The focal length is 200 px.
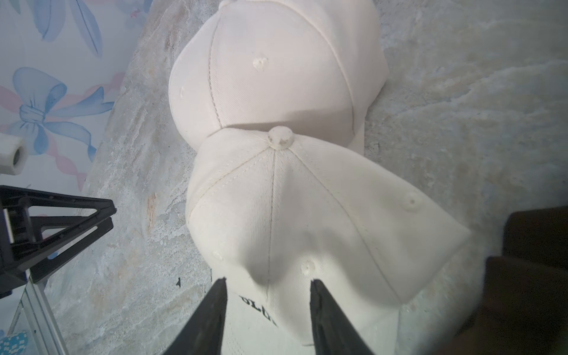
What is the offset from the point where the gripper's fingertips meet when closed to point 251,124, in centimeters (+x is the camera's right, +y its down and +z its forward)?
(-1.3, -8.1, 3.0)

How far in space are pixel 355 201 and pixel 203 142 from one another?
0.331 ft

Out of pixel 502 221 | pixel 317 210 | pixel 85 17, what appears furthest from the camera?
pixel 85 17

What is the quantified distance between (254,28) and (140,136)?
0.965ft

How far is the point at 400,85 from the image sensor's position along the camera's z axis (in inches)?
7.02

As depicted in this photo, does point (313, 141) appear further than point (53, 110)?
No

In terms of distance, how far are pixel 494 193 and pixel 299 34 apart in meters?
0.17

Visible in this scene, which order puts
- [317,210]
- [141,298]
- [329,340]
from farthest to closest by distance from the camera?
[141,298] > [317,210] > [329,340]

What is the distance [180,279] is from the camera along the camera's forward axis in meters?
0.26

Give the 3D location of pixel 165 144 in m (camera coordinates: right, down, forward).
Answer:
(-0.160, -0.046, 0.302)

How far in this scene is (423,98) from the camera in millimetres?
170

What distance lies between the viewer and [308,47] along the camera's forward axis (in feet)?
0.38

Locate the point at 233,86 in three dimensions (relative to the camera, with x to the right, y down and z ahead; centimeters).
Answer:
(-2.3, -5.2, 12.1)

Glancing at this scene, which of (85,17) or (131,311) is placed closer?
(131,311)

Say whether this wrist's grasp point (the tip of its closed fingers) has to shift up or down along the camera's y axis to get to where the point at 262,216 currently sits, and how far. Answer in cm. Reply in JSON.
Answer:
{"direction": "up", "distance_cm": 3.2}

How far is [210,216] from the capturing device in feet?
0.35

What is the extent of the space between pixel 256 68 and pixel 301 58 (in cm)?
2.7

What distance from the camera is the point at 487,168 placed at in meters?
0.15

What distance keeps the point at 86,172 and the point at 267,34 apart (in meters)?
0.53

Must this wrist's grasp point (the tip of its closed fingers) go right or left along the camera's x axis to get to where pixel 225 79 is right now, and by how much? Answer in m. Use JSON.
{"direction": "left", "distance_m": 0.029}

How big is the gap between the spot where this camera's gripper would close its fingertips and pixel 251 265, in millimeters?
15

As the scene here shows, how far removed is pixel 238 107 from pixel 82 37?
440mm

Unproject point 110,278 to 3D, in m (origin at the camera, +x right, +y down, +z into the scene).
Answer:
(-0.261, 0.154, 0.324)

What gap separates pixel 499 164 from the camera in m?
0.15

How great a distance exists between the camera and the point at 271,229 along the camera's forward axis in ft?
0.33

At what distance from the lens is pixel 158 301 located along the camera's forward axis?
0.28m

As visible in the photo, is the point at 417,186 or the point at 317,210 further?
the point at 417,186
